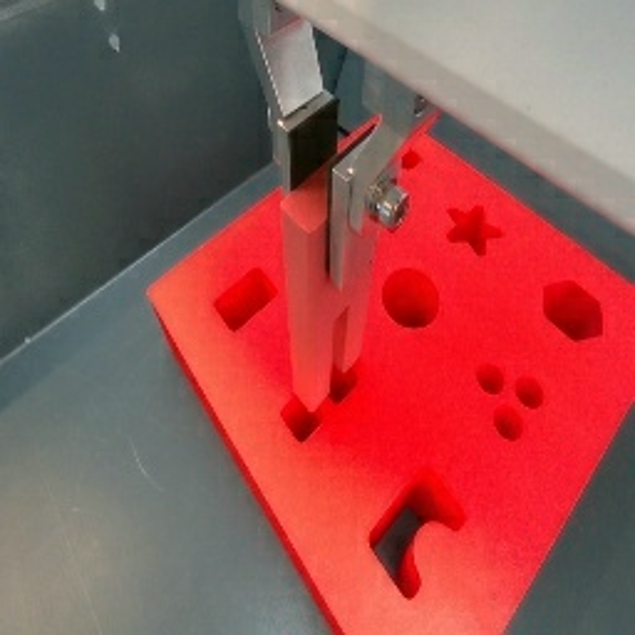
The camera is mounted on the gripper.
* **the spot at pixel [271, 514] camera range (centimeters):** 19.8
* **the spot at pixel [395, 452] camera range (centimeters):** 19.3
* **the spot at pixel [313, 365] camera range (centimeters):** 18.1
